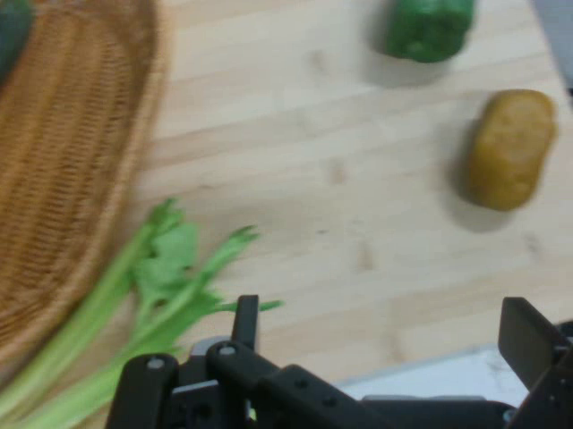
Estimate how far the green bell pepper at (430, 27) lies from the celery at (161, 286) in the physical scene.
27.5 cm.
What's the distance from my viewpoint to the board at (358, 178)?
42.5 cm.
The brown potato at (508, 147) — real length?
9.0 cm.
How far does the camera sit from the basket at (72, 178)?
41.9 cm.
